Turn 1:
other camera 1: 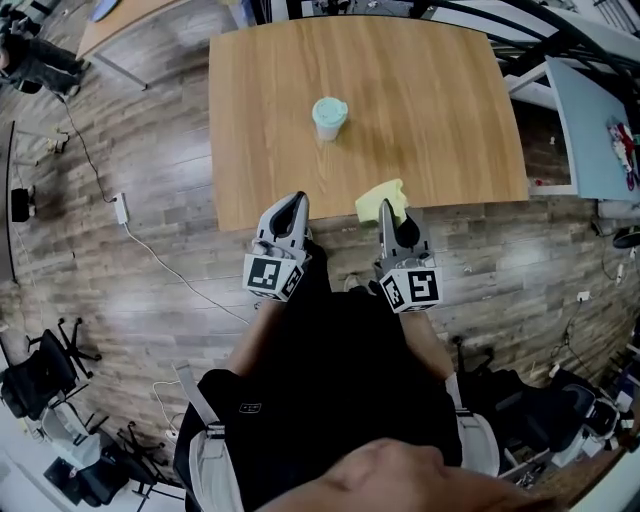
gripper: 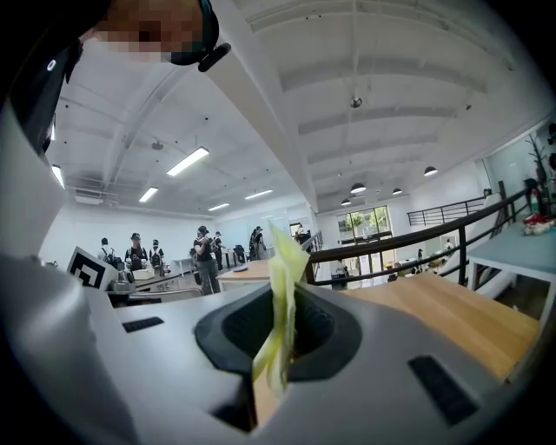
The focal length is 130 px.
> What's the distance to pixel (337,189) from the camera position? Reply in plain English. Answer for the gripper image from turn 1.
The distance from the camera to pixel (337,189) is 6.13 m.
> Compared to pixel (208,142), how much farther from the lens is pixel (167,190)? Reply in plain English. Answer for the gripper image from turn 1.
From the viewpoint, pixel (167,190) is farther than pixel (208,142) by approximately 1.51 m.
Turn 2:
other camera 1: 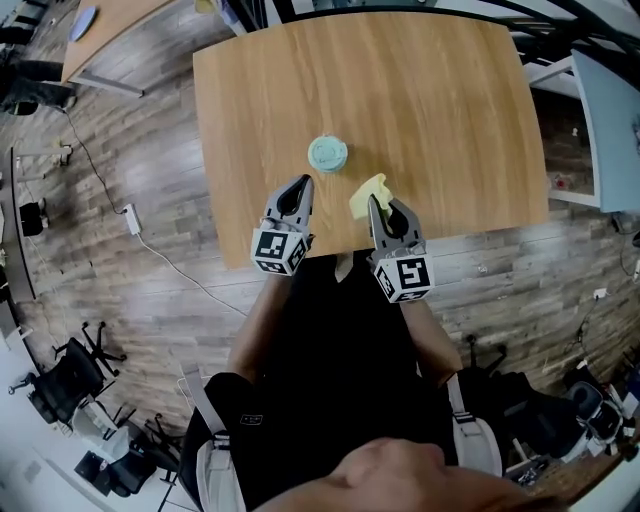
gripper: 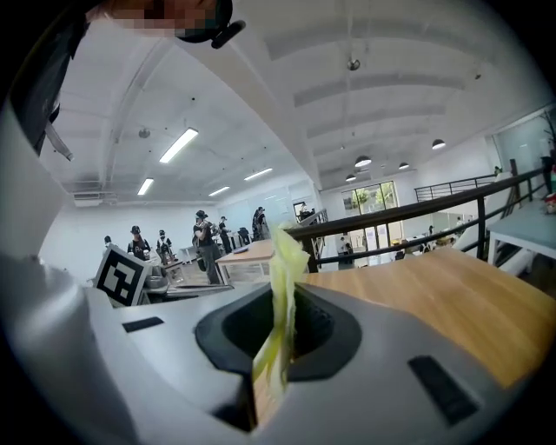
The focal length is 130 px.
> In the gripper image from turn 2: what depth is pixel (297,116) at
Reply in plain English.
The estimated depth of pixel (297,116) from the camera is 2.86 m.
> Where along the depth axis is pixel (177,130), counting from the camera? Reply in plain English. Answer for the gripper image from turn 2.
The distance between the lens and pixel (177,130) is 2.20 m.
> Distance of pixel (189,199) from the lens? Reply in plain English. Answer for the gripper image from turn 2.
The distance from the camera to pixel (189,199) is 5.02 m.
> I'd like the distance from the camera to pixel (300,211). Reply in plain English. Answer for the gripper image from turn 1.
The z-distance from the camera to pixel (300,211) is 5.62 m.
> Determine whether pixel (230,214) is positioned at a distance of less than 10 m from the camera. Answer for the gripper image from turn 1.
Yes.
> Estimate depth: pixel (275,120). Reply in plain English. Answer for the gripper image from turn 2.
The camera depth at pixel (275,120) is 1.25 m.
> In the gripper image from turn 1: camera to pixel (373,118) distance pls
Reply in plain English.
The distance from the camera to pixel (373,118) is 2.39 m.
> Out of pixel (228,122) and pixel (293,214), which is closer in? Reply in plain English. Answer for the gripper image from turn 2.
Pixel (228,122) and pixel (293,214) differ in depth, and the closer of them is pixel (228,122).
